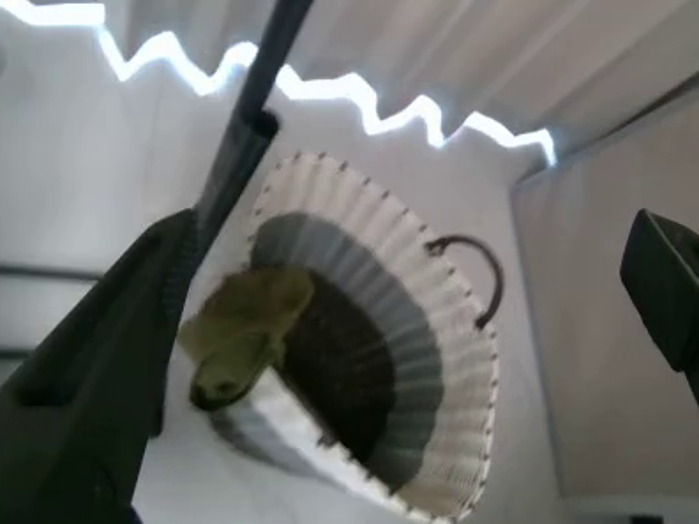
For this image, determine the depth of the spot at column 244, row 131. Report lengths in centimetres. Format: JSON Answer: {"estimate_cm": 44}
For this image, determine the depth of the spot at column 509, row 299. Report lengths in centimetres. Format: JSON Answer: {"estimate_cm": 144}
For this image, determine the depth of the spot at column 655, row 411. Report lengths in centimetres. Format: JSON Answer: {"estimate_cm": 114}
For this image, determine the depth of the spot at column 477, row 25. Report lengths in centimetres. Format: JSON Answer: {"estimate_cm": 114}
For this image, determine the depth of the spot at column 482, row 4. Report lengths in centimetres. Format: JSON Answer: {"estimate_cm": 109}
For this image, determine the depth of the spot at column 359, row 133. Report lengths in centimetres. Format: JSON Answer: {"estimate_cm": 139}
